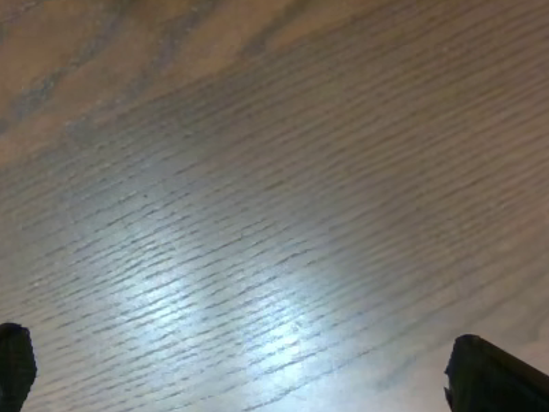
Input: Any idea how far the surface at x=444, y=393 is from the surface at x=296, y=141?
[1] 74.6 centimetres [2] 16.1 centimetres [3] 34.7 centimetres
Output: 2
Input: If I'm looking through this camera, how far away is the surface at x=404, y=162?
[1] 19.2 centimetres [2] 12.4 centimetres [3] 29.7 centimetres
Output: 1
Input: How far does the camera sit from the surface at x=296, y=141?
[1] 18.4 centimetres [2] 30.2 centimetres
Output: 1
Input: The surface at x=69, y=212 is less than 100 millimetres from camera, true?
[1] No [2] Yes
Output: 1
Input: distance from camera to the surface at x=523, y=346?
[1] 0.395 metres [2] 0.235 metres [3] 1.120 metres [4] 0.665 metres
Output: 2
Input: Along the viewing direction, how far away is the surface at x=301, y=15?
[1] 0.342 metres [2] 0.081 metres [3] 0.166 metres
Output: 3
